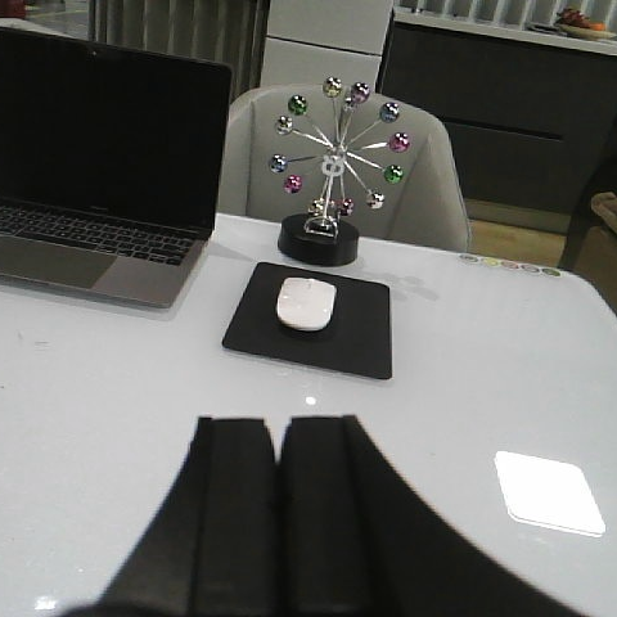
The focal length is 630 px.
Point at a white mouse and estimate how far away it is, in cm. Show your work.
Location: (306, 298)
Edge pixels: (278, 299), (331, 309)
Size in the image = √((331 - 278)² + (309 - 299)²) = 54 px
Actual size ≈ 5.5 cm
Depth = focal length × actual size / size in the image = 630 × 5.5 / 54 = 64.2 cm
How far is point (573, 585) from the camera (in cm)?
41.1
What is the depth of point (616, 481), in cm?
50.7
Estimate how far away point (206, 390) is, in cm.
53.9
